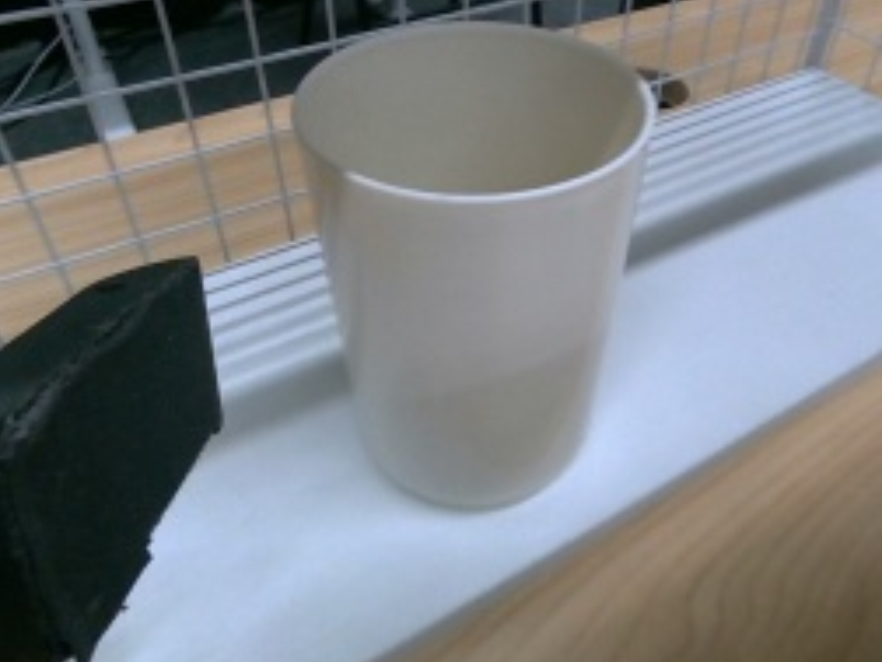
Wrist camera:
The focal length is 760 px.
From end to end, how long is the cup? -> 11.7 centimeters.
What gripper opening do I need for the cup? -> 6.0 centimeters.
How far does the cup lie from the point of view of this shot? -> 18.9 centimeters.
